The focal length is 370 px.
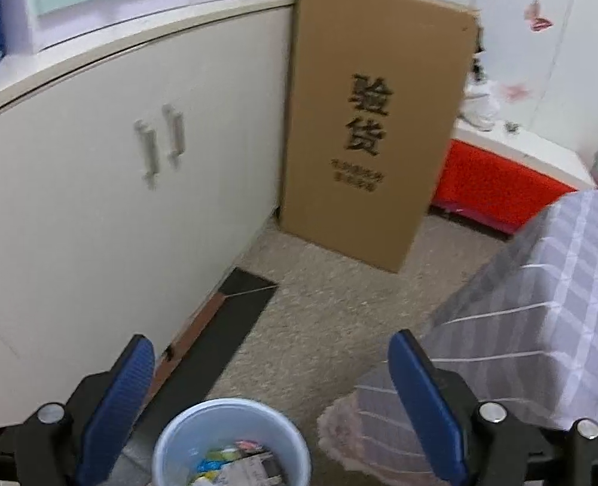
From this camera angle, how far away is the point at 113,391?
79 mm

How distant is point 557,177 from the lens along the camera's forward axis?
112.0cm

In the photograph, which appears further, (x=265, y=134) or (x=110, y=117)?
(x=265, y=134)

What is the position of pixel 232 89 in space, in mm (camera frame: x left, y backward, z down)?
(134, -706, -319)

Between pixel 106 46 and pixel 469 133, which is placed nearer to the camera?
pixel 106 46

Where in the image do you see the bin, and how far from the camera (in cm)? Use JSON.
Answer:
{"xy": [231, 470], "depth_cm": 64.2}

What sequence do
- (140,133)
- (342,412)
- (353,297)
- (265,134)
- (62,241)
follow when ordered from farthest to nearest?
(353,297), (265,134), (342,412), (140,133), (62,241)

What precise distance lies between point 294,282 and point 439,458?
41.80 inches

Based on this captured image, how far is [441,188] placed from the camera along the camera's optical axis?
1.332 metres

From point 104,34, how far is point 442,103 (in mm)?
741

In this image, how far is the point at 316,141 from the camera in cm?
101.0

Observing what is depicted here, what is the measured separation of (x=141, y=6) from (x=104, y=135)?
27.2cm

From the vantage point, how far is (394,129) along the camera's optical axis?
89.6 centimetres

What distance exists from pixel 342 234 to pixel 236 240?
354mm

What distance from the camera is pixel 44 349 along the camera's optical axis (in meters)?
0.442

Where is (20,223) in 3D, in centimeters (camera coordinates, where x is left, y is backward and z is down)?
(33.4, -34.9, -2.3)

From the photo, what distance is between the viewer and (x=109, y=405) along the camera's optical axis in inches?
2.94

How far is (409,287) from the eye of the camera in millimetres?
1158
